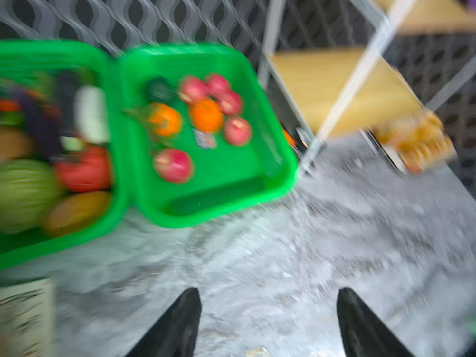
With respect to the gripper, is the cabbage at (16, 192) located on the left or on the right? Answer in a sentence. In the photo, the cabbage at (16, 192) is found to the left of the gripper.
Along the viewing direction, how far away is the cabbage at (16, 192) (cm)? Answer in a sentence. The distance from the camera to the cabbage at (16, 192) is 28.3 cm.
